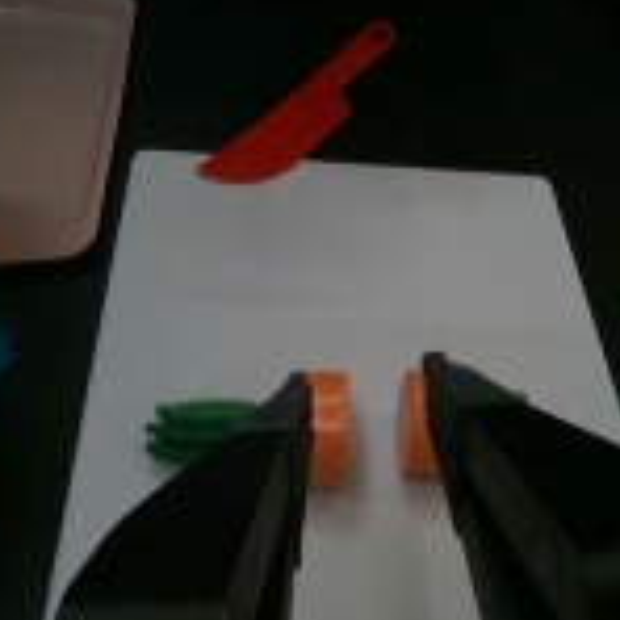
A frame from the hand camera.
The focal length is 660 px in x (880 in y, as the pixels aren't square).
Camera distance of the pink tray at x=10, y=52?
Its depth is about 15.9 in.
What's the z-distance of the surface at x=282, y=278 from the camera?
It's 13.1 in away.
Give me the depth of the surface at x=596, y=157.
Around 15.7 in.
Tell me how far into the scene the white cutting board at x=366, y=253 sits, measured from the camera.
I'd estimate 13.6 in.
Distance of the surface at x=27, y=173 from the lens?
14.0 in, roughly.
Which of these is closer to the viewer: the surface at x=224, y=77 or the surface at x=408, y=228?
The nearer one is the surface at x=408, y=228.
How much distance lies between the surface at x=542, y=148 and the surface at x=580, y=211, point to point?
Approximately 1.7 in.
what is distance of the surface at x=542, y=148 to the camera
It's roughly 15.7 in from the lens.
